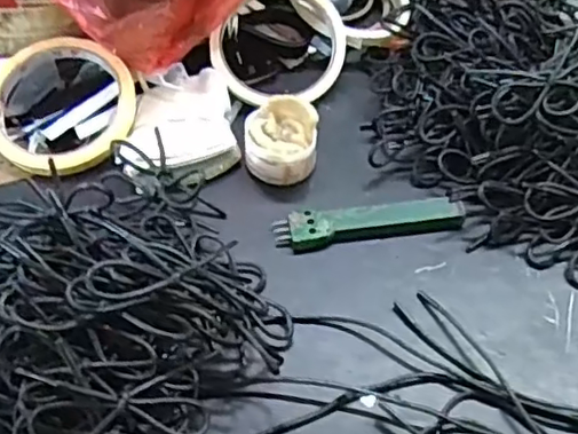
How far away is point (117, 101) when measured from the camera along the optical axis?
1.466 ft

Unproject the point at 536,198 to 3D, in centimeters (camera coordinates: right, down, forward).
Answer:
(14.2, -1.1, 40.4)

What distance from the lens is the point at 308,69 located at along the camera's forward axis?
19.93 inches

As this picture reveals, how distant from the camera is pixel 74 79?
1.521 feet

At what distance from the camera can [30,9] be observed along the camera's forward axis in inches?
17.89

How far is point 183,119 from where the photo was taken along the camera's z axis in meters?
0.442

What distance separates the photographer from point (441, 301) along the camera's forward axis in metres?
0.376

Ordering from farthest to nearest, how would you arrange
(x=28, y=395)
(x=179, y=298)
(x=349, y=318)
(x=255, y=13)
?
(x=255, y=13), (x=349, y=318), (x=179, y=298), (x=28, y=395)

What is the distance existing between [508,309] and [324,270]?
0.101 meters

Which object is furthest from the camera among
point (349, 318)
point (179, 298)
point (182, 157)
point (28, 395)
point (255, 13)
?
point (255, 13)

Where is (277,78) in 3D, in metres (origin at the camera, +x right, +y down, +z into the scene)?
(-0.008, -0.098, 0.497)

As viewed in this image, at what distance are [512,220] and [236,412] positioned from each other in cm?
19.0

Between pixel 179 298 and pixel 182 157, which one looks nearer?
pixel 179 298

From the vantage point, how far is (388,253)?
0.400 metres

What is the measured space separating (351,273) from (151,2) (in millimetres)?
199

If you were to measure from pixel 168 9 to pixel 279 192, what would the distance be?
0.428ft

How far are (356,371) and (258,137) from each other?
6.06 inches

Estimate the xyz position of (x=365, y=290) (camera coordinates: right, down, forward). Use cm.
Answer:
(4.2, 4.0, 38.1)

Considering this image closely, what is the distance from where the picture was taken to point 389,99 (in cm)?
47.5

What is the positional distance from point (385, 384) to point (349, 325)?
38 millimetres

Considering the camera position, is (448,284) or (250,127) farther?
(250,127)

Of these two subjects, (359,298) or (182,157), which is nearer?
(359,298)

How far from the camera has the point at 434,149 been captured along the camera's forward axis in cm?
43.4
